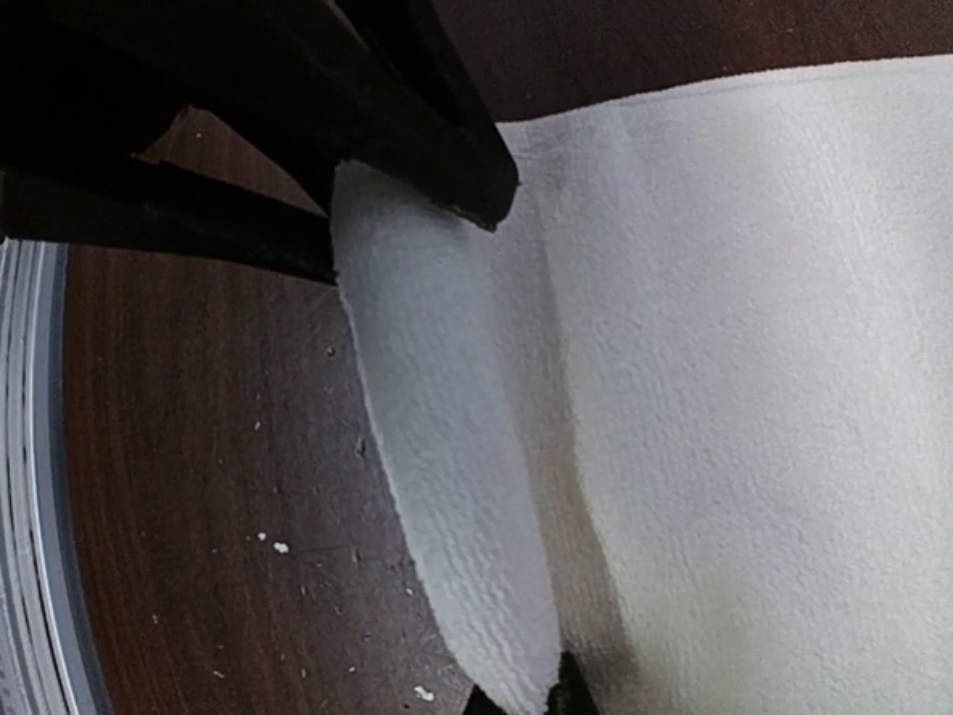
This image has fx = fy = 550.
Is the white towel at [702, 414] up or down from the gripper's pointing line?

The gripper should go up.

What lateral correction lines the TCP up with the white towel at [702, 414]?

Around 3.0 cm to the right.

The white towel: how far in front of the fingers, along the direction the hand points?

The white towel: 2.0 cm.

